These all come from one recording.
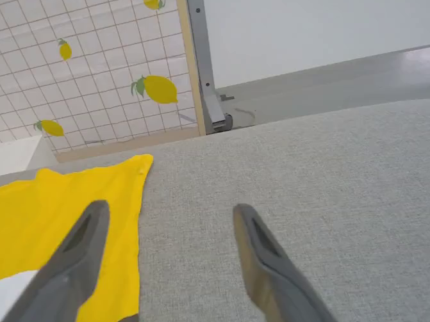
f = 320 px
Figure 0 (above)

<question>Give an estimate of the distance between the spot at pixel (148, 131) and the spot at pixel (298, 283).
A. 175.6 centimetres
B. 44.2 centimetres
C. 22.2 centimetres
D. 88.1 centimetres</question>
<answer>D. 88.1 centimetres</answer>
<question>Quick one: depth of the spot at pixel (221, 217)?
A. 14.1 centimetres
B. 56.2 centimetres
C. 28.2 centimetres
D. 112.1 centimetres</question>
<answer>C. 28.2 centimetres</answer>
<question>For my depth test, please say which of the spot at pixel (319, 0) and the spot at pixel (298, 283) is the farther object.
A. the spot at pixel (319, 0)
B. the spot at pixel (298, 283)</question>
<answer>A. the spot at pixel (319, 0)</answer>
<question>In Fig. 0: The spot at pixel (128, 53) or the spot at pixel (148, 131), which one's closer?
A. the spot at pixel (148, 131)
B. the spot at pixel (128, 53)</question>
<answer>B. the spot at pixel (128, 53)</answer>
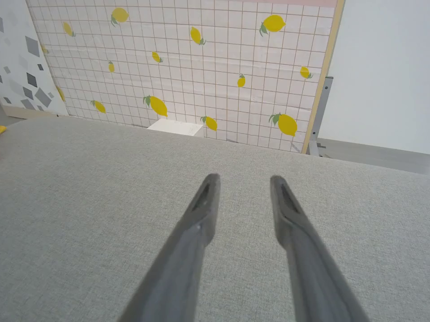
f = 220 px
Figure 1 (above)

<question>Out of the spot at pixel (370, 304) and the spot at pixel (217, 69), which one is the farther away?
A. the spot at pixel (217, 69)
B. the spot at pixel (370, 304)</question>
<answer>A. the spot at pixel (217, 69)</answer>
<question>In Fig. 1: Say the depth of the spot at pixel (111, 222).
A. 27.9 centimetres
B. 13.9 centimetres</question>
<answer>A. 27.9 centimetres</answer>
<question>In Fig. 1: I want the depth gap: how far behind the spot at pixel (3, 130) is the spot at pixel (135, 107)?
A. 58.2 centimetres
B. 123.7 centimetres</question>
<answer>A. 58.2 centimetres</answer>
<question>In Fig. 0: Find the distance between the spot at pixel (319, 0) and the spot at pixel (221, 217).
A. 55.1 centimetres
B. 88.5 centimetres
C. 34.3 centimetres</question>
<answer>B. 88.5 centimetres</answer>
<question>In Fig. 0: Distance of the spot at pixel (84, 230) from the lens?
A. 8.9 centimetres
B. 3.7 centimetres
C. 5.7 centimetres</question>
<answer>A. 8.9 centimetres</answer>
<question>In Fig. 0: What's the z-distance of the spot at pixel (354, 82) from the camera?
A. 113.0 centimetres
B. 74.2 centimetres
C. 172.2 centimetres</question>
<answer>A. 113.0 centimetres</answer>
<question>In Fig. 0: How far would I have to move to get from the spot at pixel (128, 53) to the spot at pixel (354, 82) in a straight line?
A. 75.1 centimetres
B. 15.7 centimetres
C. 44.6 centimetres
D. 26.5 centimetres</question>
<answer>A. 75.1 centimetres</answer>
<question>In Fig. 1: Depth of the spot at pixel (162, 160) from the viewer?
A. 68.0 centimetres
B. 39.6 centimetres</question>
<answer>B. 39.6 centimetres</answer>
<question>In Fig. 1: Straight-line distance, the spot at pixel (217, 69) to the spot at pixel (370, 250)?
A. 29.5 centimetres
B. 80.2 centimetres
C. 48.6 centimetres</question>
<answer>B. 80.2 centimetres</answer>
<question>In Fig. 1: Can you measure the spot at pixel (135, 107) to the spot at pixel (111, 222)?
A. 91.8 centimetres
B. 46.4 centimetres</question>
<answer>A. 91.8 centimetres</answer>
